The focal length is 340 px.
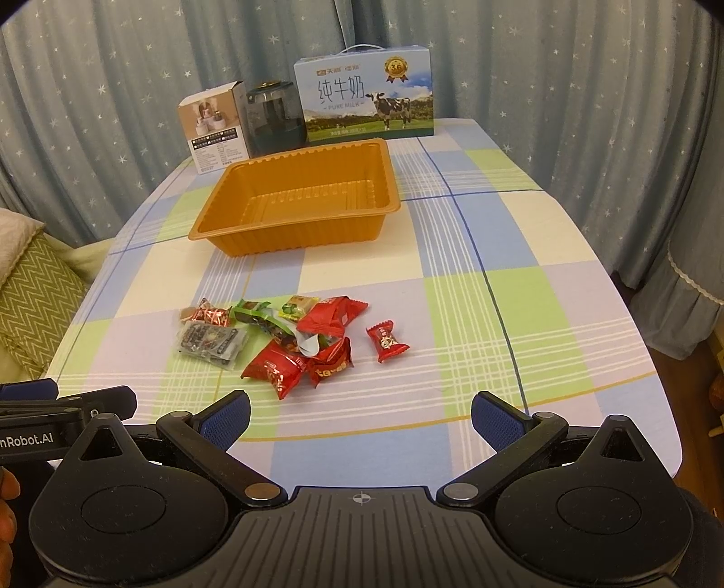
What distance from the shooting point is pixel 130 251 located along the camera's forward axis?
1.689 feet

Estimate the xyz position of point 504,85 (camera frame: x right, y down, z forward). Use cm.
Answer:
(38.9, -62.2, 71.2)

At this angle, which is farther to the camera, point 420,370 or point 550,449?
point 420,370

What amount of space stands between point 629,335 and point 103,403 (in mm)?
455

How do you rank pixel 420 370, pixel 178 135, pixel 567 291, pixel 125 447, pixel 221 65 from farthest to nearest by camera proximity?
pixel 178 135 → pixel 221 65 → pixel 567 291 → pixel 420 370 → pixel 125 447

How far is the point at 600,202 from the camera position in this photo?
3.159 feet

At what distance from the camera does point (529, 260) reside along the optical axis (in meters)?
0.379

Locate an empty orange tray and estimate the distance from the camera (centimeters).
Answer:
(294, 231), 40.4 centimeters

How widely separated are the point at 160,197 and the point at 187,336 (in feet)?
1.642

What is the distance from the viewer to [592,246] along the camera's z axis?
1098mm

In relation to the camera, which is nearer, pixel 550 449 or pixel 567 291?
pixel 550 449

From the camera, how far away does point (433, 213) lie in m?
0.465

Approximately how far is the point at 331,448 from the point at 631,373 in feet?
0.992

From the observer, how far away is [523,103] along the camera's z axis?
739mm

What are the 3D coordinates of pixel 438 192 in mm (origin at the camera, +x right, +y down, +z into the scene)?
(120, -187, 498)

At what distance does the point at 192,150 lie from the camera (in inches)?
25.09

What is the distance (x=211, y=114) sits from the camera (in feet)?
1.918

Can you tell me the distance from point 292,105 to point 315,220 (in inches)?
16.17
